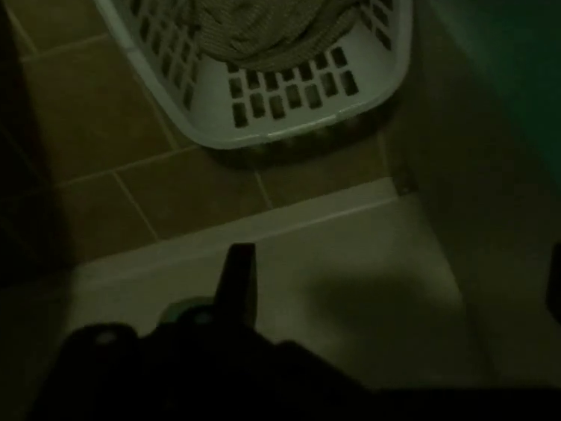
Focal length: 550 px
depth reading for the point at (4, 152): 1.254 m
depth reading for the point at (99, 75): 1.141 m
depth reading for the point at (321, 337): 1.238 m
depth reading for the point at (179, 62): 0.939 m
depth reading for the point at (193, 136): 0.943 m
